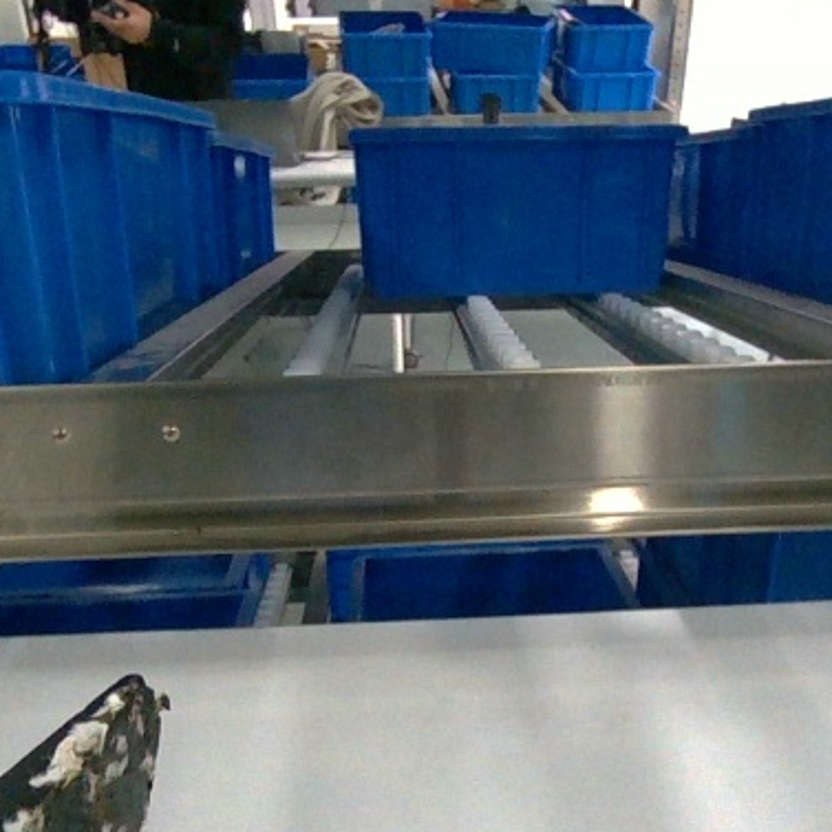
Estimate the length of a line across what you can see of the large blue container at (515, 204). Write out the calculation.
Physical span ≈ 32.1 cm
Edges: (360, 209), (667, 201)
Span in the image = √((667 − 360)² + (209 − 201)²) = 307 px
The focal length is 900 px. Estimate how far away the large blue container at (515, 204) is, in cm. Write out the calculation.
Depth = focal length × physical span / span in the image = 900 × 32.1 / 307 = 94.1 cm
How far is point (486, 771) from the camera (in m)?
0.465
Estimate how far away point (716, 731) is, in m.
0.490
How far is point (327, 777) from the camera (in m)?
0.460
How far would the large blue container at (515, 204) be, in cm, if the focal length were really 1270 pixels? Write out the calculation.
Depth = focal length × physical span / span in the image = 1270 × 32.1 / 307 = 132.8 cm
